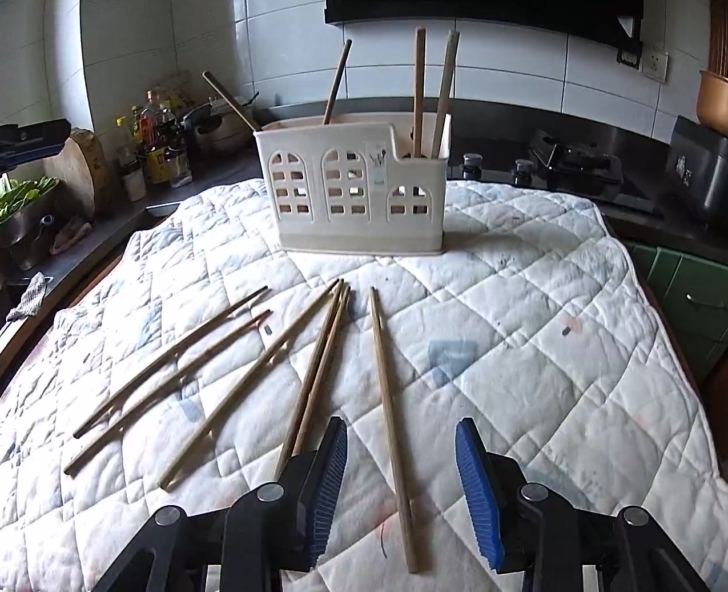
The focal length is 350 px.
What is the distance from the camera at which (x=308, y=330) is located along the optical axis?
29.1 cm

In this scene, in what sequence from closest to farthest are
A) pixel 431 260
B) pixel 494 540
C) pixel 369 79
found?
pixel 494 540 < pixel 431 260 < pixel 369 79

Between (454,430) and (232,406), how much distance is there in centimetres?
15.5

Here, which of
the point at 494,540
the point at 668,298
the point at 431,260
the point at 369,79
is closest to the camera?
the point at 494,540

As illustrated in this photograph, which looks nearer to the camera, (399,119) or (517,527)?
(517,527)

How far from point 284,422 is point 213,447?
54mm

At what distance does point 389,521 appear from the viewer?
0.162m

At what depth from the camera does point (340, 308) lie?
0.995 ft

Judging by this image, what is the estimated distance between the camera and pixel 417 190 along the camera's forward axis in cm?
33.5

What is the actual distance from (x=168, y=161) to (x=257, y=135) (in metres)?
0.667

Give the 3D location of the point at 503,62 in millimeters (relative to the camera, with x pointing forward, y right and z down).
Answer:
(810, 382, -707)

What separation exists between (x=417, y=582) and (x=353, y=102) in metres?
1.144

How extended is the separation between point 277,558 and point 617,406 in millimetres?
249

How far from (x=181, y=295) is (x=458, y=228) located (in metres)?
0.333

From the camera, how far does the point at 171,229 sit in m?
0.502

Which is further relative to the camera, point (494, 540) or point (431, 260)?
point (431, 260)

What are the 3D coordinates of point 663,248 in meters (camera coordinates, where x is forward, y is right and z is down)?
(0.500, 0.578, -0.116)

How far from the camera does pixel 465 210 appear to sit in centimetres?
46.1

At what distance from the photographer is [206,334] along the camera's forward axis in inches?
11.75

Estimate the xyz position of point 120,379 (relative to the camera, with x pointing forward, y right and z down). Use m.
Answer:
(0.264, -0.230, 0.068)

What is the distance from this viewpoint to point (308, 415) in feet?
0.714

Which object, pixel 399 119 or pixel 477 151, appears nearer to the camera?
pixel 399 119

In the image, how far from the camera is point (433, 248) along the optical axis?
0.370 m
